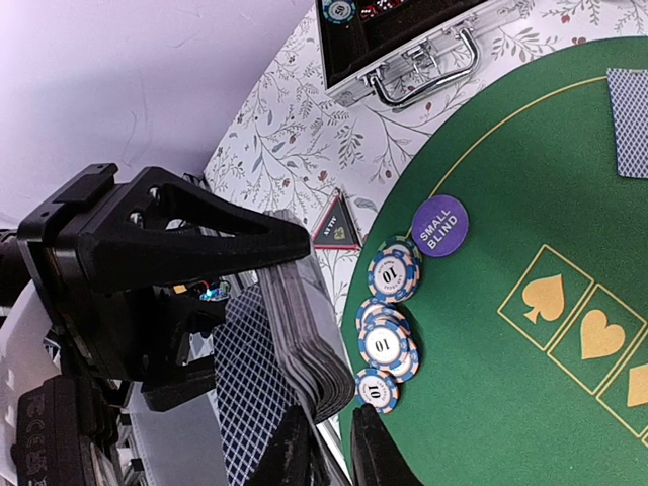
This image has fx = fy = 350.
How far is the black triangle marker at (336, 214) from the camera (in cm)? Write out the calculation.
Physical size ≈ 5.8 cm
Opposite edges: (336, 188), (336, 249)
Size in the image = 249 − 188 = 61 px
Distance = focal length × physical size / size in the image = 350 × 5.8 / 61 = 33.3 cm
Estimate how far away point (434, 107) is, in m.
0.274
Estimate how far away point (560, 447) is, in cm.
15.6
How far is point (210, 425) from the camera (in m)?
0.402
